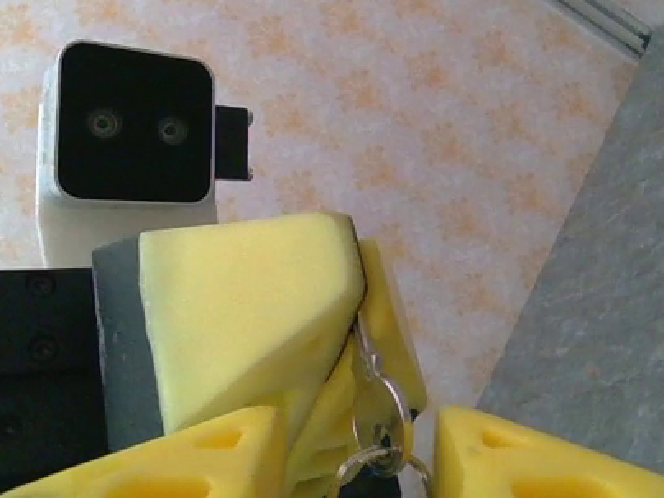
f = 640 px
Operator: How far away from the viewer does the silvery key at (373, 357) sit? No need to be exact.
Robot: About 10 cm.
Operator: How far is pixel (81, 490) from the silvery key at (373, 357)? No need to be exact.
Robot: 5 cm or so.
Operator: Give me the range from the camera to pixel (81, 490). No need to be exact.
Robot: Looks like 7 cm.
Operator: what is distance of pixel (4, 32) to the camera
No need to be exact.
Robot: About 71 cm from the camera.
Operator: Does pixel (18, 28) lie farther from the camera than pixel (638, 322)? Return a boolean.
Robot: True
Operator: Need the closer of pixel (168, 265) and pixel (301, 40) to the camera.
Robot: The closer one is pixel (168, 265).
